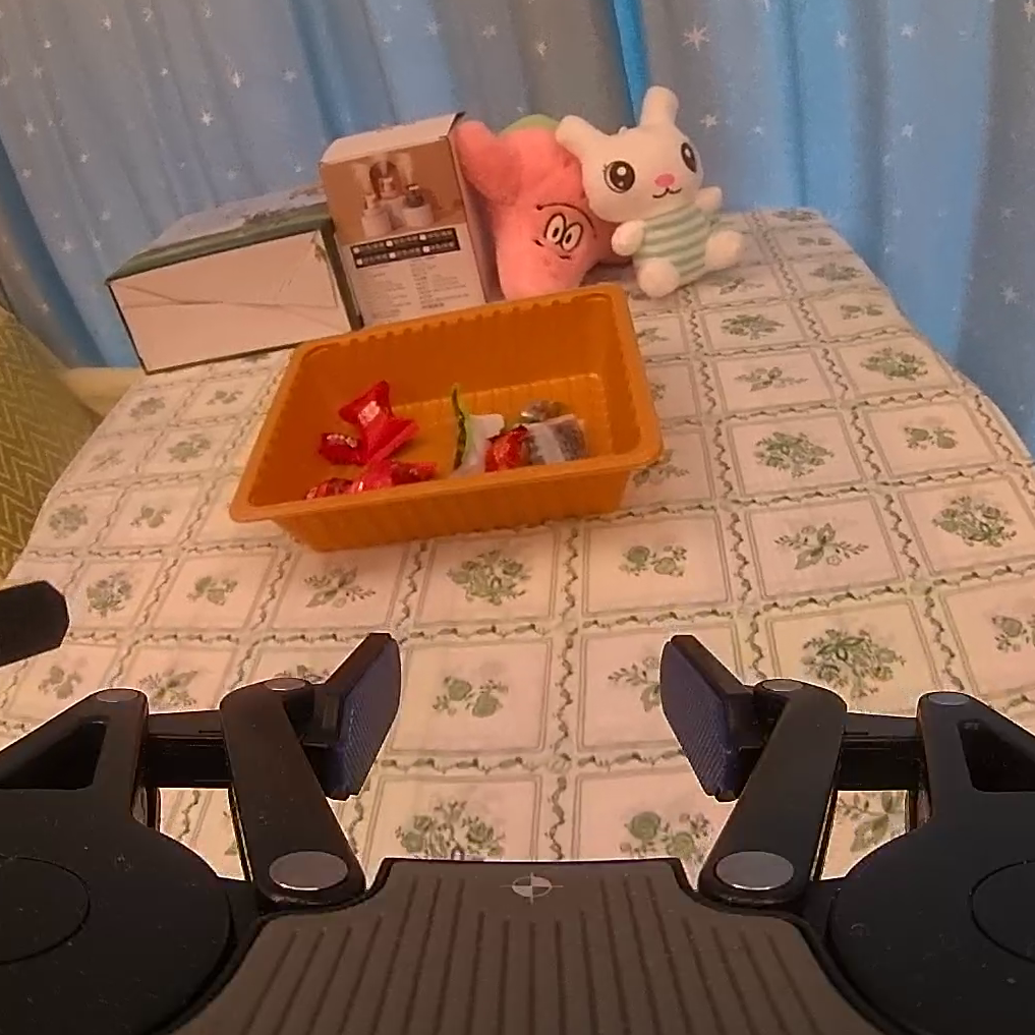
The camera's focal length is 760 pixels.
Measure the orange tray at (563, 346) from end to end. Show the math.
Physical size ~ 27.0 cm
Edge pixels: (249, 460), (648, 390)
Size in pixels = sqrt((648 - 249)**2 + (460 - 390)**2) = 405 px
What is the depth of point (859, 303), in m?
0.617
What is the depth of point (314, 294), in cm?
72.9
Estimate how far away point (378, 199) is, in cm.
68.9
